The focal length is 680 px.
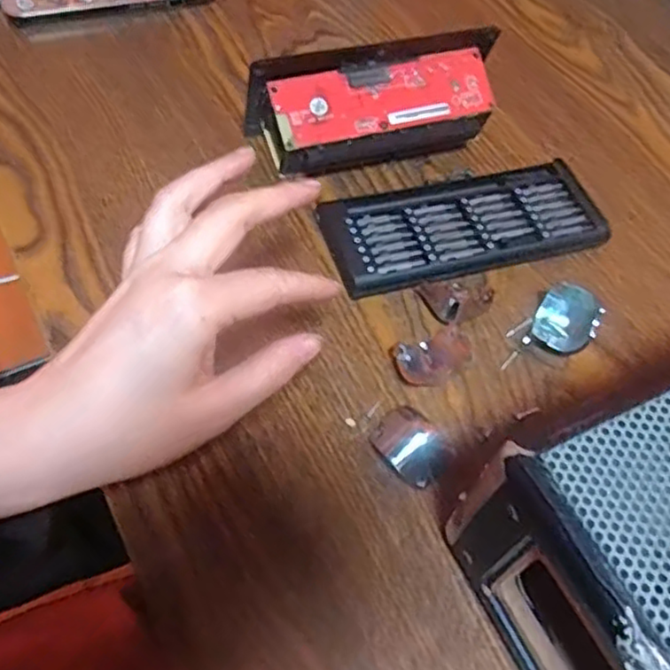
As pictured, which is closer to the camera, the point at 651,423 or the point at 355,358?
the point at 651,423

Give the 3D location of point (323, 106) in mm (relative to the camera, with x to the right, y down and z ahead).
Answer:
(-6, -126, 377)

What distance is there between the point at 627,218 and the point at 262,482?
270 millimetres

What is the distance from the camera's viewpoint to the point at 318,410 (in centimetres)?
32.4

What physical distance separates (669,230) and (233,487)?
29.7 centimetres

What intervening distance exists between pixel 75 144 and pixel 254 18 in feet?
0.547

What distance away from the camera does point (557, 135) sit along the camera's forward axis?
0.445m

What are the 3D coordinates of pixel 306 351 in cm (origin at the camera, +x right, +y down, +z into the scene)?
(-1.1, 0.6, 26.5)

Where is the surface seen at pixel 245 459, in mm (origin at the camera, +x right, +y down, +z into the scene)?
(-40, 56, 305)

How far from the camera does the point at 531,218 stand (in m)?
0.384

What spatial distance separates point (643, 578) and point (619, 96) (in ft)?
1.222

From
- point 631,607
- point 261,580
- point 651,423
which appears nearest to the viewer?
point 631,607

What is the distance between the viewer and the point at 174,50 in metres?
0.456

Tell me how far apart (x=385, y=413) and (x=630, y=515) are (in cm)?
13.6

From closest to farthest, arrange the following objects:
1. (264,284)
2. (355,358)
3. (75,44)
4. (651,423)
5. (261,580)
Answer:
(651,423) < (264,284) < (261,580) < (355,358) < (75,44)

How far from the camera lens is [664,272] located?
39.1cm

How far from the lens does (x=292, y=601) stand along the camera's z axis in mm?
279

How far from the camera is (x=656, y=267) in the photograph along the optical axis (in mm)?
393

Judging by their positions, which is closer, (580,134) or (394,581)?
(394,581)

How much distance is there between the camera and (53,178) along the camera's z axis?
1.239ft

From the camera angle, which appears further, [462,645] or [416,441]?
[416,441]

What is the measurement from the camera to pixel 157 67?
446 millimetres

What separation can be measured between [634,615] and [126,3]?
1.533 feet
